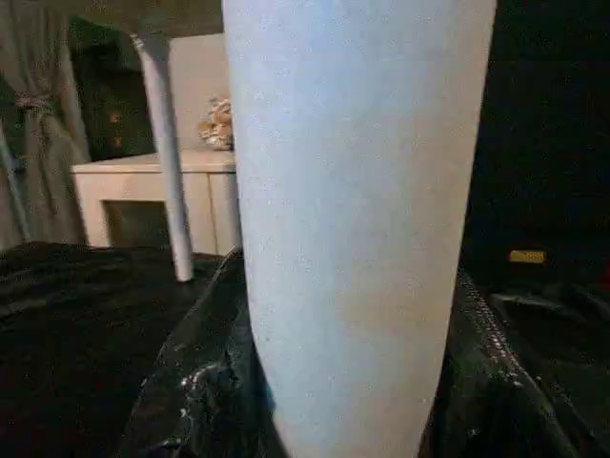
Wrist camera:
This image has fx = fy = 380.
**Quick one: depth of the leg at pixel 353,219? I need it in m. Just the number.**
0.057

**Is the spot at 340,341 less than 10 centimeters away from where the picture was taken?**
yes

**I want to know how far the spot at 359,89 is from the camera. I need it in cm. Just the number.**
5.1

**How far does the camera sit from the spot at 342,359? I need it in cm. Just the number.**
6.4

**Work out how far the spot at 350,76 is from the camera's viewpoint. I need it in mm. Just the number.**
50

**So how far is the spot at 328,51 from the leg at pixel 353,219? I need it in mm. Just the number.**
24

